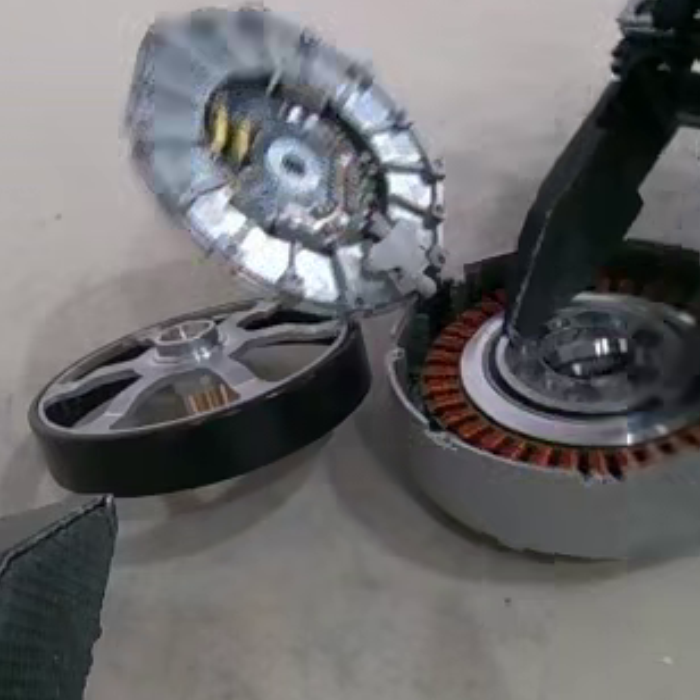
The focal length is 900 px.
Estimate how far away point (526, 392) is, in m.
0.198
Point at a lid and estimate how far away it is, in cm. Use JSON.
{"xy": [273, 146], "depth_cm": 22.0}
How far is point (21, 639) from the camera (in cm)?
7.6
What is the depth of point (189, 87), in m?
0.206
